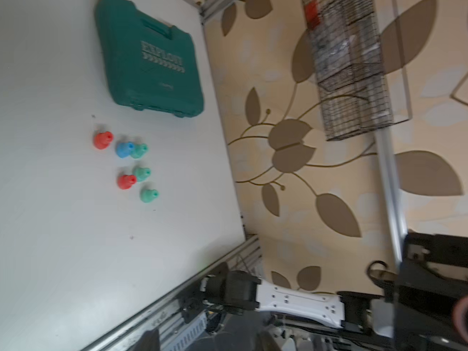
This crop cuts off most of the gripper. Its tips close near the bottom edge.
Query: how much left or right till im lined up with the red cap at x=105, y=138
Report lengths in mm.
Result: left by 182
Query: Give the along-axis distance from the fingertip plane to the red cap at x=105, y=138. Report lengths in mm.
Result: 369
